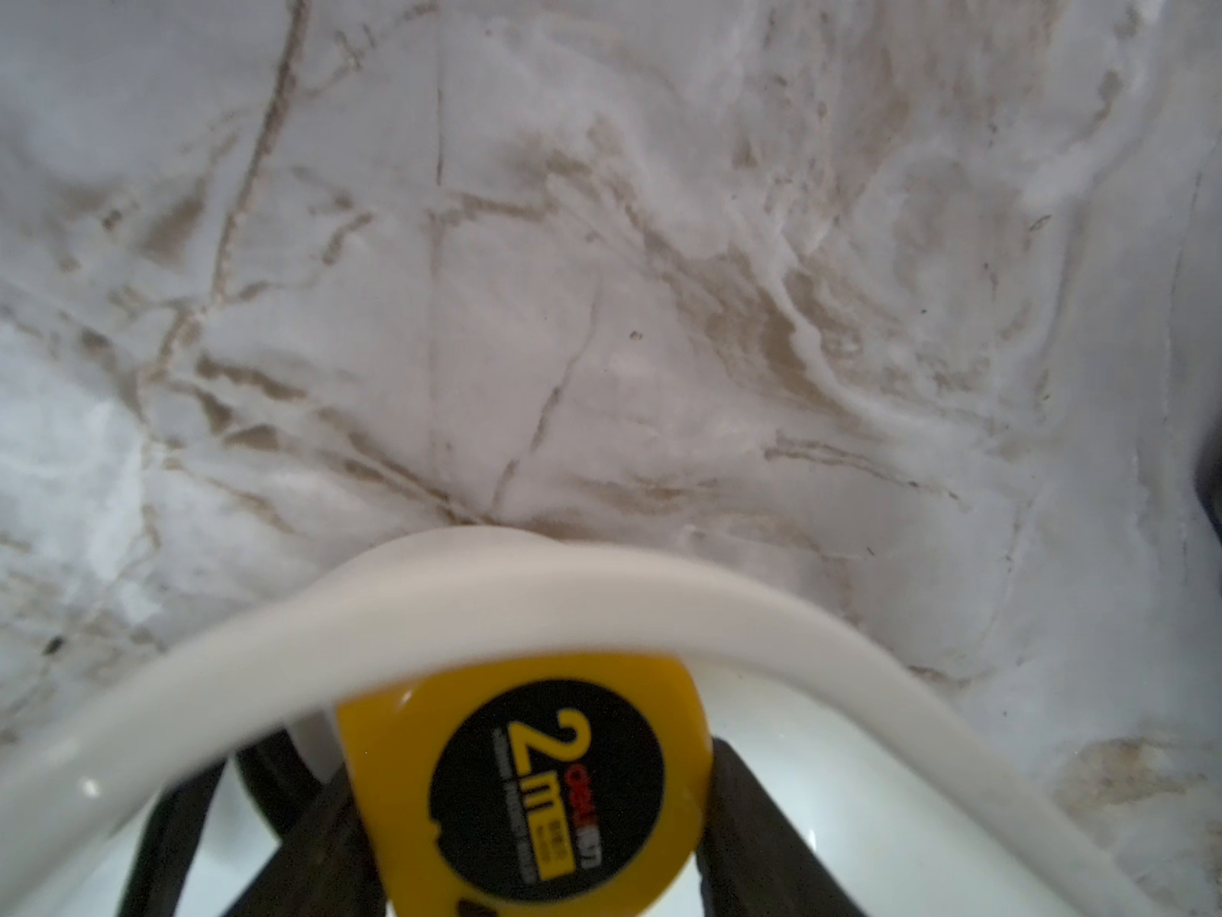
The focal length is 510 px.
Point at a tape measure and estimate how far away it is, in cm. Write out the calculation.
Position in the image: (528, 772)
Opposite edges: (352, 785), (708, 785)
Span in the image = 708 - 352 = 356 px
Actual span ≈ 5.3 cm
Distance = focal length × actual span / span in the image = 510 × 5.3 / 356 = 7.6 cm
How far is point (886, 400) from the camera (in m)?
0.114
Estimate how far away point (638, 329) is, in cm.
9.9
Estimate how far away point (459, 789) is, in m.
0.075
